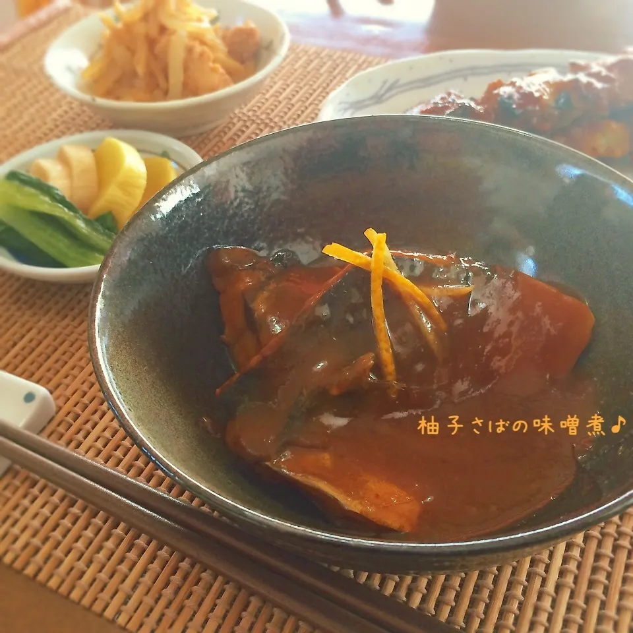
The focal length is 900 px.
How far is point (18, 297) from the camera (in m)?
0.35
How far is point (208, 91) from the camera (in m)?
0.40
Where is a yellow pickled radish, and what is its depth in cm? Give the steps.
Position in the image: (119, 180)
Edges: (119, 140), (119, 229)
Size in pixels = 229 - 140 = 89 px
True size ~ 3.5 cm
Distance from the camera = focal length * true size / size in pixels = 900 * 3.5 / 89 = 35.4 cm
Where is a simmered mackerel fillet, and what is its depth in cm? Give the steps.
Position in the image: (380, 421)
Edges: (230, 349), (589, 415)
Size in pixels = sqrt((589 - 230)**2 + (415 - 349)**2) = 365 px
True size ~ 11.1 cm
Distance from the camera = focal length * true size / size in pixels = 900 * 11.1 / 365 = 27.4 cm
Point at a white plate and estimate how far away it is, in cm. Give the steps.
Position in the image: (437, 78)
Edges: (324, 102), (605, 55)
Size in pixels = sqrt((605 - 324)**2 + (102 - 55)**2) = 285 px
True size ~ 13.0 cm
Distance from the camera = focal length * true size / size in pixels = 900 * 13.0 / 285 = 41.1 cm
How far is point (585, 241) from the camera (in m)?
0.29
